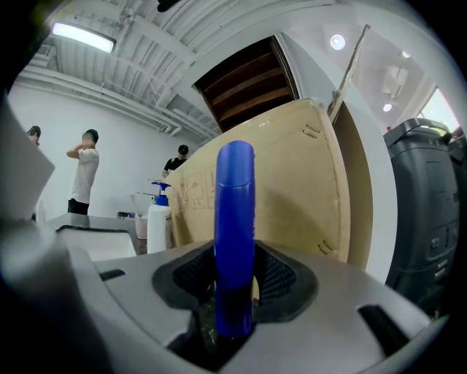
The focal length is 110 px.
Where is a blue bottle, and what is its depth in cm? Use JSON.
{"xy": [235, 234], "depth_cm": 6.8}
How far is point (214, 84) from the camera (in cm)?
130.0
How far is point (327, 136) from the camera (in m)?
0.085
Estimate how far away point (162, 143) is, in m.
2.239
